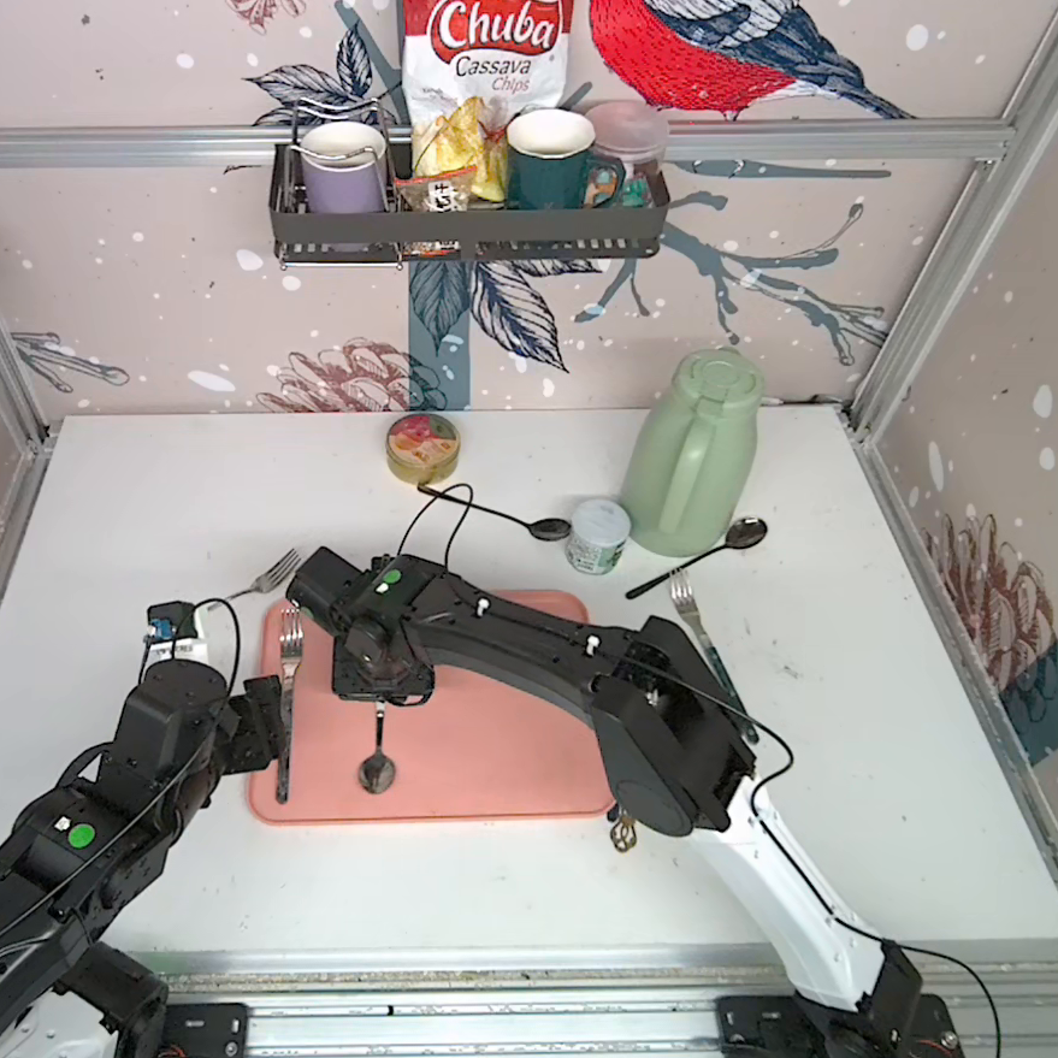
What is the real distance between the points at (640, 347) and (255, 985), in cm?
90.5
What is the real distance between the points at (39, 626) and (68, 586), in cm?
6.0
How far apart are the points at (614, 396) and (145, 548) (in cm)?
68.2
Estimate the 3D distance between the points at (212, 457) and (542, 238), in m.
0.553
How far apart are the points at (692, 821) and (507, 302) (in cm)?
76.2
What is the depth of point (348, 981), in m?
0.807
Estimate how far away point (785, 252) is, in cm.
111.7
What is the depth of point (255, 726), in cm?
69.1
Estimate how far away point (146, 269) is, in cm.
109.7
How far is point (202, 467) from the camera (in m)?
1.203
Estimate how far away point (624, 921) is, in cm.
82.7
